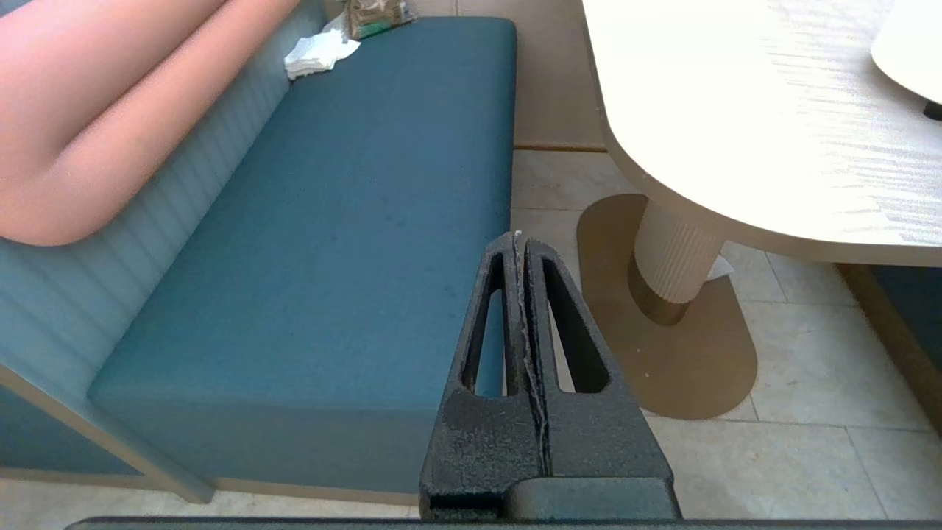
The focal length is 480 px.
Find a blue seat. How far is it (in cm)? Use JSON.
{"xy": [273, 374], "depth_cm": 60.6}
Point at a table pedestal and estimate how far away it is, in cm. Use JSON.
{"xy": [668, 317], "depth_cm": 115.6}
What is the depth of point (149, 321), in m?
0.67
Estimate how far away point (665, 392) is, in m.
1.04
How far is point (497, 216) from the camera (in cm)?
81.1
